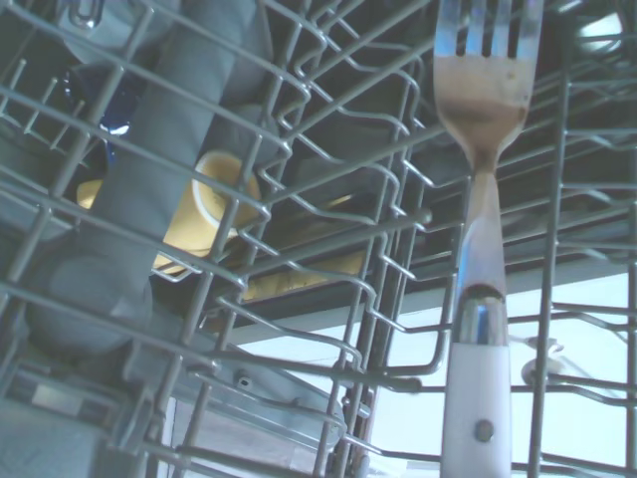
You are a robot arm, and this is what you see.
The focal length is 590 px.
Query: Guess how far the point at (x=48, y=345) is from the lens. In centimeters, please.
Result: Its depth is about 18.5cm.
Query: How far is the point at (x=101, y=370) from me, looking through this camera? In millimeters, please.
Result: Roughly 190mm.
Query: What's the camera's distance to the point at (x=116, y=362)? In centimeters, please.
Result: Maybe 19.5cm.
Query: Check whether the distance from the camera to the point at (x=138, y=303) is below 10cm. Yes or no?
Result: no
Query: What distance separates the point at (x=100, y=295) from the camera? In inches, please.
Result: Depth: 7.4in.
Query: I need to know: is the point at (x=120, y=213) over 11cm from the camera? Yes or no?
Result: yes
